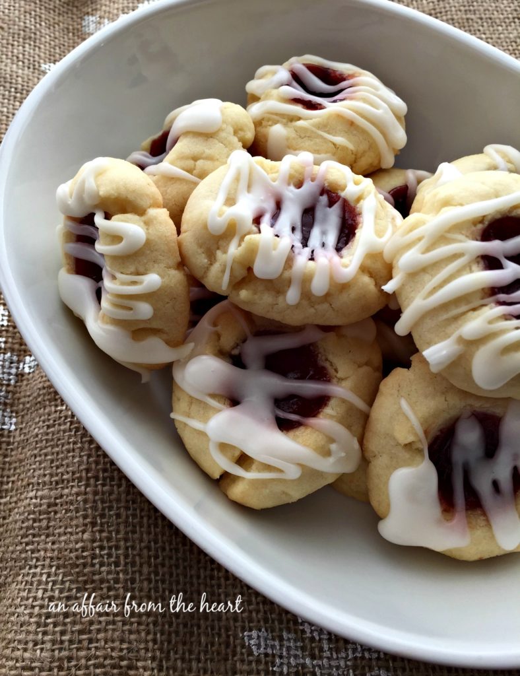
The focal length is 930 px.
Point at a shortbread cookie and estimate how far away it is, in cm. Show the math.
Location: (290, 240)
Edge pixels: (185, 212), (387, 264)
Apparent span = sqrt((387 - 185)**2 + (264 - 212)**2) = 209 px
True span ~ 4.6 cm
Distance from the camera = focal length * true span / apparent span = 930 * 4.6 / 209 = 20.5 cm
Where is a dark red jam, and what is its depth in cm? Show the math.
Location: (311, 216)
Edge pixels: (254, 222), (357, 220)
Apparent span = sqrt((357 - 254)**2 + (222 - 220)**2) = 103 px
True span ~ 2.3 cm
Distance from the camera = focal length * true span / apparent span = 930 * 2.3 / 103 = 20.8 cm
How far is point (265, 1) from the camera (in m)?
0.242
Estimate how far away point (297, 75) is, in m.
0.239
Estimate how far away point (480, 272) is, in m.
0.192
